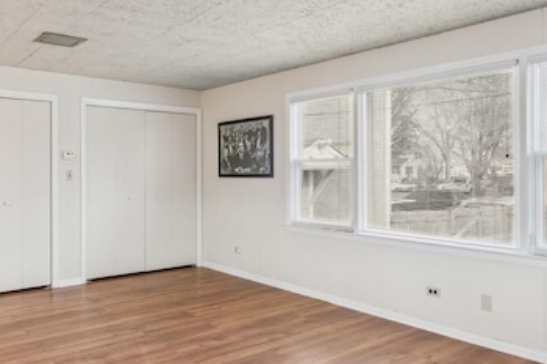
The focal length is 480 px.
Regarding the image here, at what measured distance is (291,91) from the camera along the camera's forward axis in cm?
540

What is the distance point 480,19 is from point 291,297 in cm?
311

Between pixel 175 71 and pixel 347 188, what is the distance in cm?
230

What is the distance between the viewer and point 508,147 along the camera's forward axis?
3813mm

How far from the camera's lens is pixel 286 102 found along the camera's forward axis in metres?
5.45

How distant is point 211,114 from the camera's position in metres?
6.51

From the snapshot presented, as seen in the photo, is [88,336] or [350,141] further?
[350,141]

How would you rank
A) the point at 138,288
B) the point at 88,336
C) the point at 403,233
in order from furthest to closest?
the point at 138,288 > the point at 403,233 > the point at 88,336

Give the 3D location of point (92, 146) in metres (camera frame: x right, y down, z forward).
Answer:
(-2.22, -0.44, 5.58)

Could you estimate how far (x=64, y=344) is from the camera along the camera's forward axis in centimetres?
354

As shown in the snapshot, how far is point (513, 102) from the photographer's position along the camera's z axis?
3768 millimetres

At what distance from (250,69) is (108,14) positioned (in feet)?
7.20

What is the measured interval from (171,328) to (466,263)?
244cm

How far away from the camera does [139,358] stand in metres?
3.34

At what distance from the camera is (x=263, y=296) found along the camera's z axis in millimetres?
5165

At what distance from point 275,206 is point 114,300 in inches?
81.7

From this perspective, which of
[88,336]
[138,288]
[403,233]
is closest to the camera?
[88,336]

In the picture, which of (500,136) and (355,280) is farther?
(355,280)

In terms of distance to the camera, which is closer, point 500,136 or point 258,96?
point 500,136

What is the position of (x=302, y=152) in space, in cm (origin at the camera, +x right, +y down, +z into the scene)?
(30, -34, 542)

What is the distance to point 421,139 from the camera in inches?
172

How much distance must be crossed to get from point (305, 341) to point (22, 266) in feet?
10.6

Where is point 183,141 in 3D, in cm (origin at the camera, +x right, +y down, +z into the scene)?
(-126, -57, 647)
